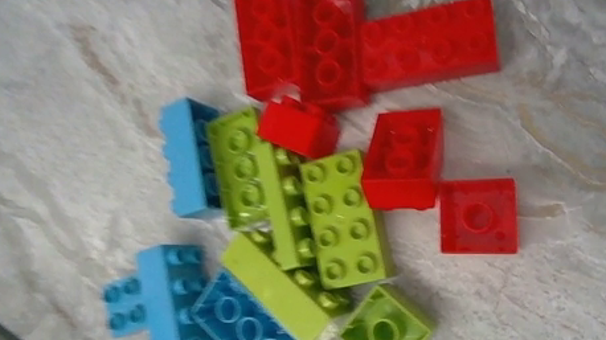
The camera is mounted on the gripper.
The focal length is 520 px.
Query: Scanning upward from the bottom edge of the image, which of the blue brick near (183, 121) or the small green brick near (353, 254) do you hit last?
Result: the blue brick
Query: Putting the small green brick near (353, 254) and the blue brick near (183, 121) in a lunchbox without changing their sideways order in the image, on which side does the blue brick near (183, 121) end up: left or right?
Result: left
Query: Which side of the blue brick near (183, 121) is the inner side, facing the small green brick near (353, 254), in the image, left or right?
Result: right
